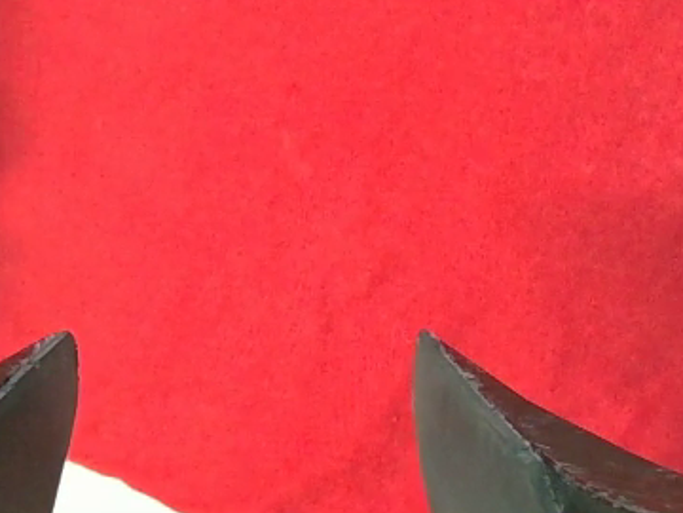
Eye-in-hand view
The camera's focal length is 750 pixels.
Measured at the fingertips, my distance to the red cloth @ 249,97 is 188 mm.
